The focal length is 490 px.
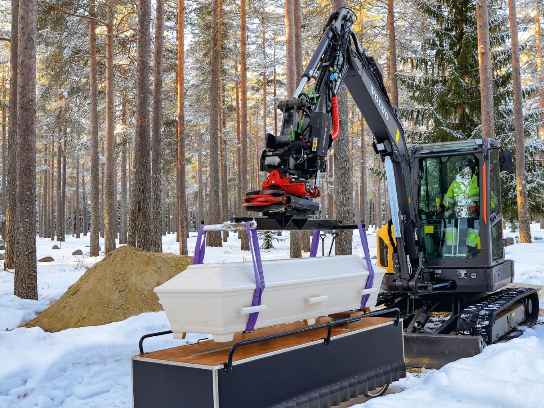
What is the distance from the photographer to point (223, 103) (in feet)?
99.8

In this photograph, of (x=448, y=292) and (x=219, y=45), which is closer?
(x=448, y=292)

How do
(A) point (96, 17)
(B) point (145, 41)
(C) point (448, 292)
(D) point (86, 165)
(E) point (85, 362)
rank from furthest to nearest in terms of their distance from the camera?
(D) point (86, 165) > (A) point (96, 17) > (B) point (145, 41) > (C) point (448, 292) > (E) point (85, 362)

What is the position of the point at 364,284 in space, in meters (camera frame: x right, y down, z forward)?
(0.90, 0.78, 4.74)

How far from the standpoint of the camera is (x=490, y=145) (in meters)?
7.32

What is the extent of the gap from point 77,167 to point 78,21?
68.9 feet

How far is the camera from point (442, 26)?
18.6 meters

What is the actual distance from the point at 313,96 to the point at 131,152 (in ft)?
108

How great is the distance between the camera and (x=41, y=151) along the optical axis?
38.2 metres

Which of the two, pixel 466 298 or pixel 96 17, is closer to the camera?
pixel 466 298

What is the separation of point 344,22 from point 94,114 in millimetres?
15450

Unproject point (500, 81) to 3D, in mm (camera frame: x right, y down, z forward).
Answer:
(8578, -4582, 17976)

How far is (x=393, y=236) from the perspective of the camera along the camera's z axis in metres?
7.33

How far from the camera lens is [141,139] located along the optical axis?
1235cm

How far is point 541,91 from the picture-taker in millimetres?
28338

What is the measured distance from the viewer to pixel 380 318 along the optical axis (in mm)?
5040

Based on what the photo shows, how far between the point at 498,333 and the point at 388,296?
6.06 feet

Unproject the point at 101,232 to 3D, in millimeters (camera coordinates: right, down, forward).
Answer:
(-19141, 3205, 55831)

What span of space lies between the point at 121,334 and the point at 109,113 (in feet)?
43.3

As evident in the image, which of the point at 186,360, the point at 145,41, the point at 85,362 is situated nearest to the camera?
the point at 186,360

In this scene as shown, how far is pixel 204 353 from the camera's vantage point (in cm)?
371

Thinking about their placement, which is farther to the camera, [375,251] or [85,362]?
[375,251]

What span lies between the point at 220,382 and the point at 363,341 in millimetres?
1780
